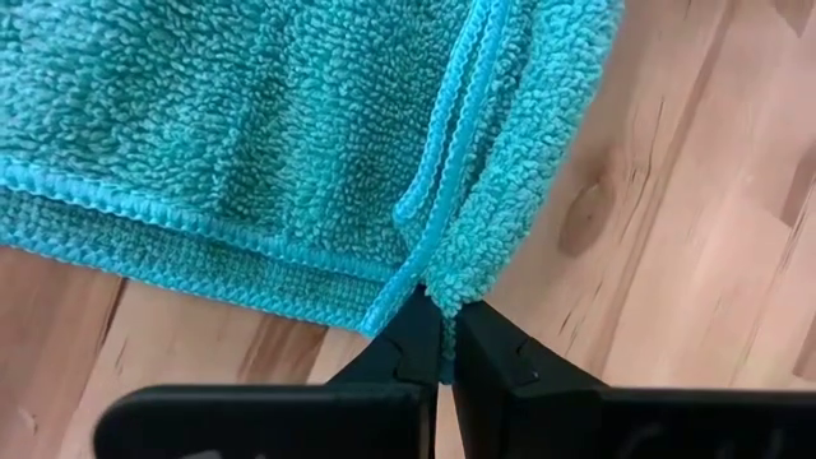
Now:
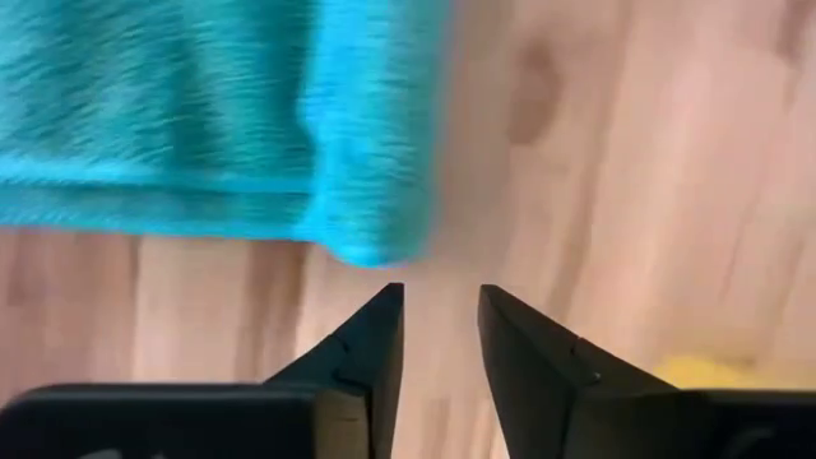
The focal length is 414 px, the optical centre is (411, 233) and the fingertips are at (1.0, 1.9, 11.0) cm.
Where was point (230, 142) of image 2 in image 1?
[293, 202]
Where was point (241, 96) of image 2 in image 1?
[321, 154]
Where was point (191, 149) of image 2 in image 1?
[246, 201]
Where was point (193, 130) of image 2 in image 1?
[254, 180]
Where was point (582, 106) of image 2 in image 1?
[623, 230]
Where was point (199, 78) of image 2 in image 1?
[279, 124]
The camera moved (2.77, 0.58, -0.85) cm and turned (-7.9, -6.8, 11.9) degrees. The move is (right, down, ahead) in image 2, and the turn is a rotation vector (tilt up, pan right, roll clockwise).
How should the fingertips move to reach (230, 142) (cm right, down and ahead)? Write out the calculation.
In image 1: (293, 202)
Lens distortion: small
Corrected for the turn = (293, 202) rotated by (7.9, 6.8, -11.9) degrees = (333, 166)
Parallax in x = 333 - 230 = 103 px
Pixels from centre = 333 - 411 = -78 px
Depth = (focal length * move right - pixels from centre * move ahead) / parallax = (414 * 2.77 - (-78) * (-0.85)) / 103 = (1146.78 - 66.3) / 103 = 1080.48 / 103 = 10.5 cm
Right of the camera = (x - centre x) * depth / focal length = (230 - 411) * 10.5 / 414 = -4.6 cm
Down from the camera = (y - centre y) * depth / focal length = (142 - 233) * 10.5 / 414 = -2.3 cm
From the fingertips = (right, down, depth) - fingertips = (-4.6, -2.3, 10.5) - (1.0, 1.9, 11.0) = (-5.6, -4.2, -0.5) cm
Between the fingers? no
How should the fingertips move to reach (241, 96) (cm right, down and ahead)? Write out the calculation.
In image 1: (321, 154)
Lens distortion: small
Corrected for the turn = (321, 154) rotated by (7.9, 6.8, -11.9) degrees = (349, 111)
Parallax in x = 349 - 241 = 108 px
Pixels from centre = 349 - 411 = -62 px
Depth = (focal length * move right - pixels from centre * move ahead) / parallax = (414 * 2.77 - (-62) * (-0.85)) / 108 = (1146.78 - 52.7) / 108 = 1094.08 / 108 = 10.1 cm
Right of the camera = (x - centre x) * depth / focal length = (241 - 411) * 10.1 / 414 = -4.1 cm
Down from the camera = (y - centre y) * depth / focal length = (96 - 233) * 10.1 / 414 = -3.3 cm
From the fingertips = (right, down, depth) - fingertips = (-4.1, -3.3, 10.1) - (1.0, 1.9, 11.0) = (-5.1, -5.2, -0.9) cm
Between the fingers? no
